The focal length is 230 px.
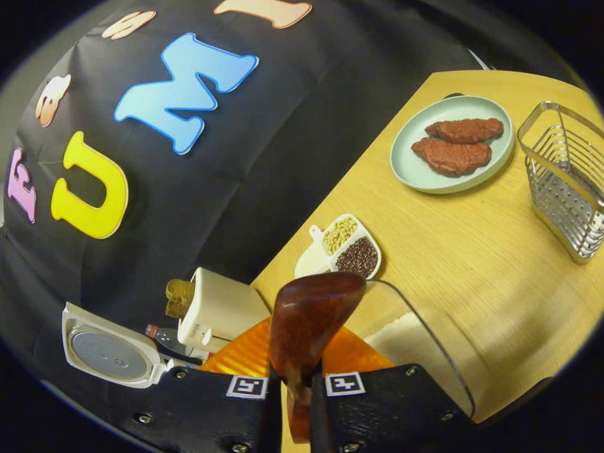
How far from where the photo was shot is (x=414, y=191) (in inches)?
11.94

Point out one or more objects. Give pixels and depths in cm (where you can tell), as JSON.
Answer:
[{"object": "chopstick holder", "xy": [573, 176]}, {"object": "wooden spoon", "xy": [309, 322], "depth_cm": 6.8}, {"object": "table", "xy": [472, 259], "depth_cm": 18.0}]

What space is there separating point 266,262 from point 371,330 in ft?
1.458

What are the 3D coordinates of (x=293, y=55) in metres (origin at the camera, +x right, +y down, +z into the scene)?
(-0.014, -0.483, 0.405)

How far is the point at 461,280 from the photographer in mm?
180

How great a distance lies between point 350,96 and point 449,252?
1.579 feet

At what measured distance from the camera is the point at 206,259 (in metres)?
0.586

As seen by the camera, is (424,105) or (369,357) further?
(424,105)

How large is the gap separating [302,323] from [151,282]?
28.00 inches

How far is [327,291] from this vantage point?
0.226 ft

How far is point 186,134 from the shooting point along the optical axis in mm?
455

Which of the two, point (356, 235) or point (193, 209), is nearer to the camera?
point (356, 235)

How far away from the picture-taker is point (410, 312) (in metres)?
0.204

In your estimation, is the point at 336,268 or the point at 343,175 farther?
the point at 343,175

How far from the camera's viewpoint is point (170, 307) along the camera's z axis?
1.058ft

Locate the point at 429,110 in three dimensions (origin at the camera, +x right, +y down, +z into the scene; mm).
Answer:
(227, -227, 298)

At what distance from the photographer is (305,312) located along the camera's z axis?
0.220 ft

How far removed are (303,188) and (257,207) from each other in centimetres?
12.8
